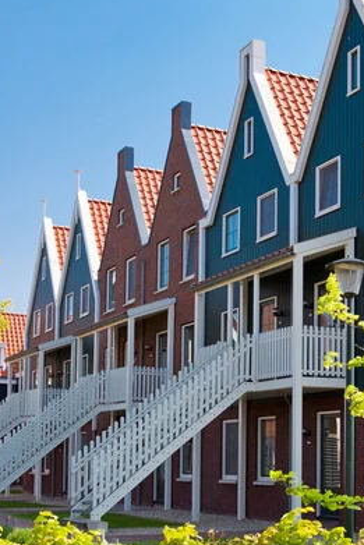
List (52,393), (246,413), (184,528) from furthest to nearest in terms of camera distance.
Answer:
(52,393)
(246,413)
(184,528)

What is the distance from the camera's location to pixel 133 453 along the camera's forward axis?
21.2 meters

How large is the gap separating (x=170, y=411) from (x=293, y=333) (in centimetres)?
356

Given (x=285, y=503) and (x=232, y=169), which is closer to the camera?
(x=285, y=503)

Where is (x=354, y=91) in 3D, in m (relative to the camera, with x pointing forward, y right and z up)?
(21.98, 4.03, 4.22)

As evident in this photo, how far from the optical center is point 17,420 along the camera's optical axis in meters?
37.2

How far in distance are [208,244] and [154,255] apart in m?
4.82

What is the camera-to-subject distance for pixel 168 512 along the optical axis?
2813cm

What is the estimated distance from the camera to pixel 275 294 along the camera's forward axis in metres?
25.2

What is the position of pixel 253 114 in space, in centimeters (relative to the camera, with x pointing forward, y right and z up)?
(2663, 201, 444)

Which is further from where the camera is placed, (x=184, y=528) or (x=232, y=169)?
(x=232, y=169)

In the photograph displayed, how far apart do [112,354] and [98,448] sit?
1146cm

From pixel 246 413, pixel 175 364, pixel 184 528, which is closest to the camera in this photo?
pixel 184 528

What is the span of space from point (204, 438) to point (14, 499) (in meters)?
10.9

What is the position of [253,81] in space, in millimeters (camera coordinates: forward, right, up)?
(26588, 2001, 5365)

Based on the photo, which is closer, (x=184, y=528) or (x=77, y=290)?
(x=184, y=528)

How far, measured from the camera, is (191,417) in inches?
857

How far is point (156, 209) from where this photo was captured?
109ft

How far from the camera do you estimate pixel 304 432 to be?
23.0 metres

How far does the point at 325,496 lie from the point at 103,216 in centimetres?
3751

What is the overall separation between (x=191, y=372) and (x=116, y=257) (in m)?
14.1

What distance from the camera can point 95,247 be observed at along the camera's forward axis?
1592 inches

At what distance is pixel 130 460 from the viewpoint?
69.4ft
